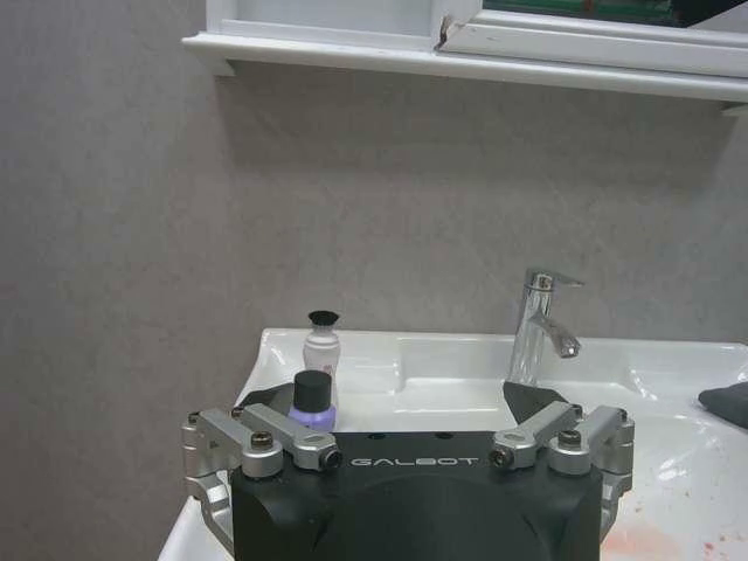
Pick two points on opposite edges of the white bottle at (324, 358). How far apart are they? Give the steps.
Real span ≈ 3.8 cm
Edges: (304, 358), (338, 358)
Span in the image = 338 - 304 = 34 px
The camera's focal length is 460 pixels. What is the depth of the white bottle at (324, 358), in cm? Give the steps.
Depth = focal length × real span / span in the image = 460 × 3.8 / 34 = 51.4 cm
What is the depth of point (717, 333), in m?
0.779
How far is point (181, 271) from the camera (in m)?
0.675
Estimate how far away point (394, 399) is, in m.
0.659
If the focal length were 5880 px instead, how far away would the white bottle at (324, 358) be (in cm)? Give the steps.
Depth = focal length × real span / span in the image = 5880 × 3.8 / 34 = 657.2 cm
